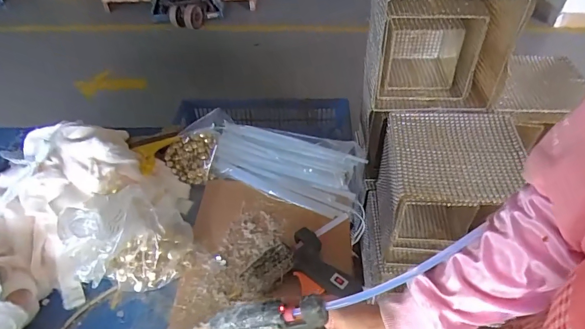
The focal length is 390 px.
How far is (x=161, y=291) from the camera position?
0.704 metres

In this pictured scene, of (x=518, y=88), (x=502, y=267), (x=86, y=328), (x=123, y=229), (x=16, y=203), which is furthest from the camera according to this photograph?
(x=518, y=88)

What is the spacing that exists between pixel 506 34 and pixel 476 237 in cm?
68.8

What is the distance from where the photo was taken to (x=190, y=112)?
1757 mm

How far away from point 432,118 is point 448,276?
2.016ft

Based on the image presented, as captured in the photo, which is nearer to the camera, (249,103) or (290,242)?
(290,242)

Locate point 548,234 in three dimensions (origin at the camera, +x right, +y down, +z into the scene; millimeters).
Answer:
(238, 65, 359)

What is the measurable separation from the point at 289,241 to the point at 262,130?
1.098ft

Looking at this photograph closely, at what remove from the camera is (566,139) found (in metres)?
0.358

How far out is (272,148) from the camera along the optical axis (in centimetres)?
94.4

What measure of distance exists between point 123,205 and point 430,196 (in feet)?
1.811

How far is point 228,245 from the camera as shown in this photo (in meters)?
0.749

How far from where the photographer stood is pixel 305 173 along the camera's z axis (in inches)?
34.07

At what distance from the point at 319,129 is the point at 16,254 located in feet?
4.379

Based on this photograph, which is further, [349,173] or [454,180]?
[349,173]

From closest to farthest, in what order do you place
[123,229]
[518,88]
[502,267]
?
1. [502,267]
2. [123,229]
3. [518,88]

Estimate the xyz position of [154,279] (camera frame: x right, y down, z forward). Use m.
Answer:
(-0.246, 0.205, 0.687)

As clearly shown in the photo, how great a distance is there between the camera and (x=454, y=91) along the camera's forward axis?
40.22 inches

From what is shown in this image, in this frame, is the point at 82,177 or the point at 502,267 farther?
the point at 82,177

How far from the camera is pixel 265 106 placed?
1.716 m

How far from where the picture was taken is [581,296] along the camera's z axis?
0.247 meters

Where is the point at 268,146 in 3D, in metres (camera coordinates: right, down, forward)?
(-0.060, -0.044, 0.947)

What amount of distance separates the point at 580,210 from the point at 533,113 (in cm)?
78.1
